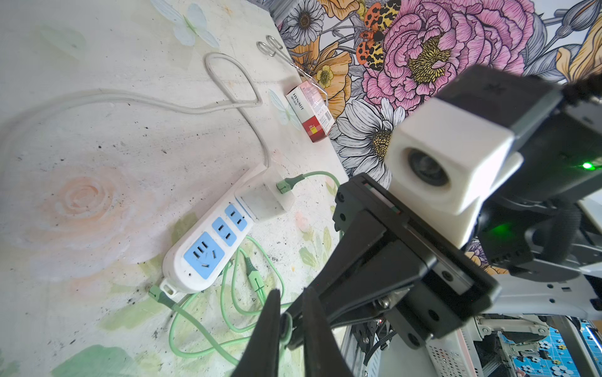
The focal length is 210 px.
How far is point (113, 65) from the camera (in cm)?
24.5
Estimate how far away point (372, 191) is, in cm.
14.9
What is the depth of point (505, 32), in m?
0.477
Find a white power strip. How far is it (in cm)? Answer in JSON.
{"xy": [195, 261], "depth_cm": 21.5}
